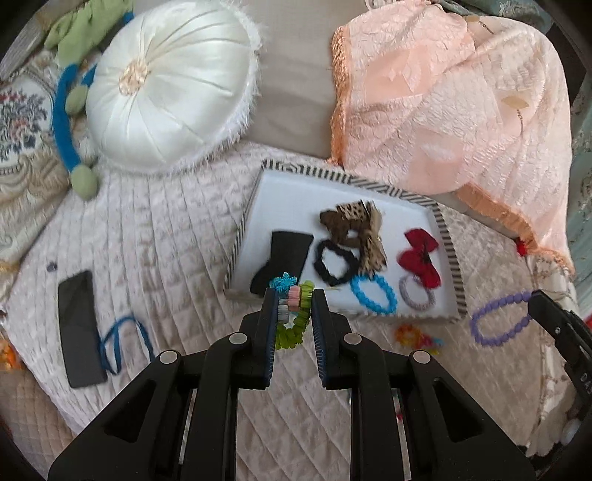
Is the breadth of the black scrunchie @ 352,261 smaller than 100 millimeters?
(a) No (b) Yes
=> b
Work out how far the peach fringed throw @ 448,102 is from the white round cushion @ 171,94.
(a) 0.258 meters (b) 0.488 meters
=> b
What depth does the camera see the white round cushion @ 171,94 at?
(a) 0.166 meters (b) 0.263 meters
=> b
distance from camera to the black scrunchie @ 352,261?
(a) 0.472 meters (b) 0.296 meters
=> b
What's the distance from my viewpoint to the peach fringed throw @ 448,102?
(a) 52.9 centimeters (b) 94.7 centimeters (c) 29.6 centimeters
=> c
